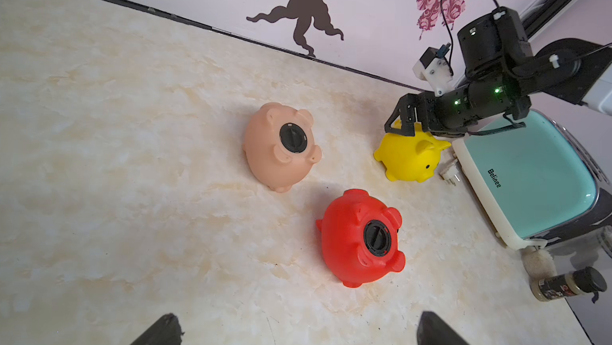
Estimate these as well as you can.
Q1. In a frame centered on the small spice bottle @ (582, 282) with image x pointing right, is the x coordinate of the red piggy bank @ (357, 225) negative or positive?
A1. negative

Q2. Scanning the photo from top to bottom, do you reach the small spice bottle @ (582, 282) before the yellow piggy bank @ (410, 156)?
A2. no

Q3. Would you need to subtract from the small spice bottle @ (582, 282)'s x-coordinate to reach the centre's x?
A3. yes

